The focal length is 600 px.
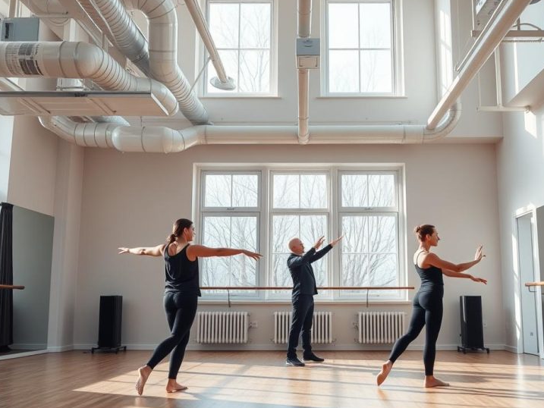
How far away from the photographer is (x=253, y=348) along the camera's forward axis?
8325 millimetres

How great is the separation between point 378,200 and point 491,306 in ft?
7.12

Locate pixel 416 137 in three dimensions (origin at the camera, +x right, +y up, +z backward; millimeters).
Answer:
(1971, 903, -8138)

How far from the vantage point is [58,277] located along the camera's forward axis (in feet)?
27.3

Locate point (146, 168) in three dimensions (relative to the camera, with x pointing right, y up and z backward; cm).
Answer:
(-182, 51, -889)

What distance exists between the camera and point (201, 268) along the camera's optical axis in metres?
8.86

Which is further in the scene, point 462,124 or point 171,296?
point 462,124

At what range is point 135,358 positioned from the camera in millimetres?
7182

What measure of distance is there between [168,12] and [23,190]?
3319 millimetres

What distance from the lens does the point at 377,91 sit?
9007mm

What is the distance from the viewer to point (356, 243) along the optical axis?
881 cm

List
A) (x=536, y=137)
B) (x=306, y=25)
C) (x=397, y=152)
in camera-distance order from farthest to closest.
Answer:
(x=397, y=152)
(x=536, y=137)
(x=306, y=25)

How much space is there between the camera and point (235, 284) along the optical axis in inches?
345

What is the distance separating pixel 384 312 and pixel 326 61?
3.83 m

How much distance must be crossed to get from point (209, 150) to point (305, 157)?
140 cm

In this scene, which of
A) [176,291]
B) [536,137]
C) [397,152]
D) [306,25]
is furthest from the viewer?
[397,152]

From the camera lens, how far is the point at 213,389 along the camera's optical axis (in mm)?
4705

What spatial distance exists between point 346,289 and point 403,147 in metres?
2.23

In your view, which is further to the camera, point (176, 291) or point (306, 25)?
point (306, 25)

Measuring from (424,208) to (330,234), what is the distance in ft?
4.61

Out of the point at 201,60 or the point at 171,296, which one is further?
the point at 201,60

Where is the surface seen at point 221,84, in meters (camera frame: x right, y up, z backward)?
(-0.63, 1.49, -7.57)

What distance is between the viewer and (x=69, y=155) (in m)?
8.60
